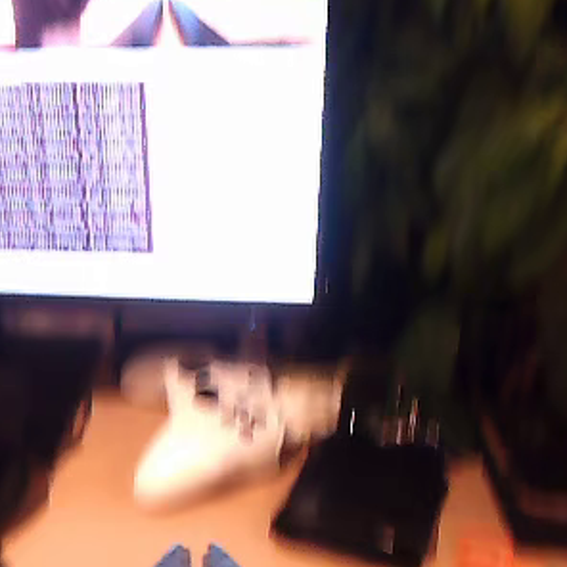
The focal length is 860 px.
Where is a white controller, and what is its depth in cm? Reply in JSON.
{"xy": [234, 418], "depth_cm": 56.7}
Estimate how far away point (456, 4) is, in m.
0.451
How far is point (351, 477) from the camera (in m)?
0.538
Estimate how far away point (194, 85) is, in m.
0.487
